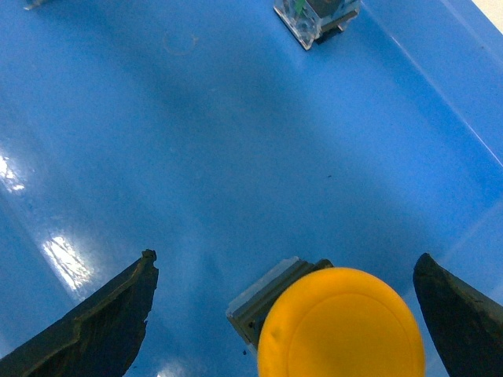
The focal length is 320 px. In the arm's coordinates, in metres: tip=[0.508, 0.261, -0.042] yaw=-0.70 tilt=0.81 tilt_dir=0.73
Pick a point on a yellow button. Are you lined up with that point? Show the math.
Yellow button: pixel (339, 322)
Where the gripper would land, going straight down: (285, 265)
Offset right in the image ~ 0.005 m
Offset up in the image ~ -0.014 m
Image right, in the arm's axes = (cos(yaw), sin(yaw)) = (cos(-0.70), sin(-0.70)) = (0.765, -0.644)
Image up, in the arm's axes = (-sin(yaw), cos(yaw)) = (0.644, 0.765)
Move = offset right * image right + offset up * image up = 0.005 * (0.765, -0.644) + (-0.014) * (0.644, 0.765) = (-0.005, -0.014) m
Target = tip + move = (0.508, 0.261) + (-0.005, -0.014) = (0.503, 0.247) m
Distance to move = sqrt((-0.005)**2 + (-0.014)**2) = 0.015 m
Lined up (within 0.02 m)? 0.015 < 0.02, so yes
